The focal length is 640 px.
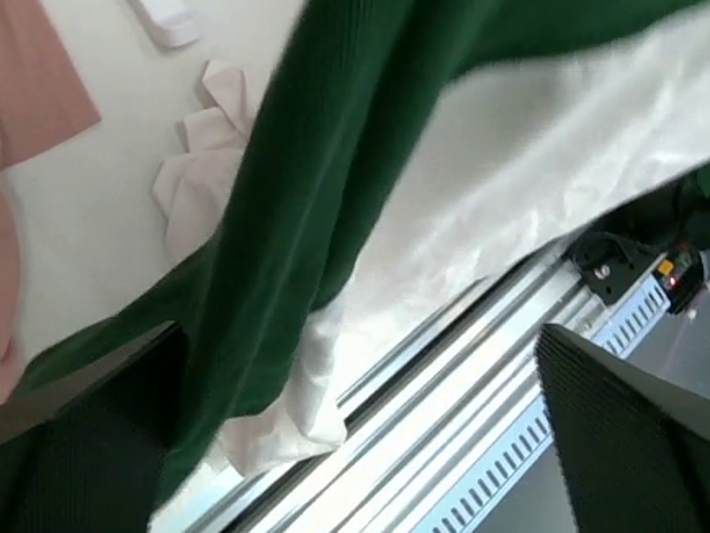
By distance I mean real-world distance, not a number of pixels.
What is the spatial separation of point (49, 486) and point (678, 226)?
1.914 feet

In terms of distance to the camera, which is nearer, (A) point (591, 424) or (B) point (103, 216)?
(A) point (591, 424)

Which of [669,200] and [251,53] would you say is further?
[669,200]

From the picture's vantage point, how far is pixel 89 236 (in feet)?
1.461

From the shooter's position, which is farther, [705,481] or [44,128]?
[44,128]

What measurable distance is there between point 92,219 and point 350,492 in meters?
0.276

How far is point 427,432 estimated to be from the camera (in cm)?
51.8

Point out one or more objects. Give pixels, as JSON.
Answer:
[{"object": "green sleeve", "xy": [336, 172]}]

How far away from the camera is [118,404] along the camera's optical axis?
11.0 centimetres

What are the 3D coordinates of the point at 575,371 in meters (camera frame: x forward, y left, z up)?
(0.124, -0.043, -0.021)

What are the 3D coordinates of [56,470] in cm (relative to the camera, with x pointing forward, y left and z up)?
(8.9, 4.1, -2.8)

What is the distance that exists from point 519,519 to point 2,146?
490 mm

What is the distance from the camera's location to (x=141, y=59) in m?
0.477

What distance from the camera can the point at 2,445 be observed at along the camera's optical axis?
7.9 centimetres

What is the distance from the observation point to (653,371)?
617 mm

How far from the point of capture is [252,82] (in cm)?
50.7

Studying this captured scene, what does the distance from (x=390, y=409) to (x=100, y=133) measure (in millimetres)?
301

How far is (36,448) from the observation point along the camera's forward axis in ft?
0.275
